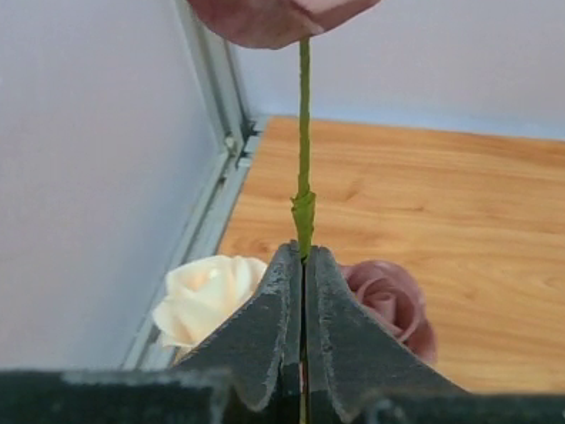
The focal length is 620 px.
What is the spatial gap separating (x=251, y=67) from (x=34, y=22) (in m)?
0.253

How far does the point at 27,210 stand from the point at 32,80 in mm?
76

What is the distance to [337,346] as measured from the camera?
0.088 meters

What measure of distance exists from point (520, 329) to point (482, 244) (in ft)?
0.245

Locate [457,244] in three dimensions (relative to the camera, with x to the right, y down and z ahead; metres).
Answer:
(0.136, 0.025, 0.476)

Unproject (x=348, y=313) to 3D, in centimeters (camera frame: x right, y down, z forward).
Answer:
(1.1, 1.6, 10.1)

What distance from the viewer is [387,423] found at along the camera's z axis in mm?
35

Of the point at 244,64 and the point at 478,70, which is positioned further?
the point at 244,64

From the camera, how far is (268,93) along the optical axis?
0.594 metres

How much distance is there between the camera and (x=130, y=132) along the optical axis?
18.33 inches

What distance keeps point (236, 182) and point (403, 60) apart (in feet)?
0.602

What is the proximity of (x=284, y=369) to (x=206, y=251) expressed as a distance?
442 millimetres

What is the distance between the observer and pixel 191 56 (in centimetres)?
54.1

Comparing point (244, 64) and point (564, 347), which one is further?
point (244, 64)

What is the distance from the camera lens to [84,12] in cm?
39.2

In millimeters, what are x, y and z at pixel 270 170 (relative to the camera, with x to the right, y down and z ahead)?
(-10, -37, 554)

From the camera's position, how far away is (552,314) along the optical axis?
42.7cm

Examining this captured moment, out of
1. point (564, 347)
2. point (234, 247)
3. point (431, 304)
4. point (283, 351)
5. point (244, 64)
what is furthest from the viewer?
point (244, 64)

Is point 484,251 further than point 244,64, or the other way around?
point 244,64

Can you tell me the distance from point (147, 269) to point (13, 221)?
16.6 cm

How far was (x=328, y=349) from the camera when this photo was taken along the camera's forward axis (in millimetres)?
87

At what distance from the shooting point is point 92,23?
0.400 meters

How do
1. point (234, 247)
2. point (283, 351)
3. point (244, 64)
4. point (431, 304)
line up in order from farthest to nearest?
point (244, 64) > point (234, 247) > point (431, 304) > point (283, 351)
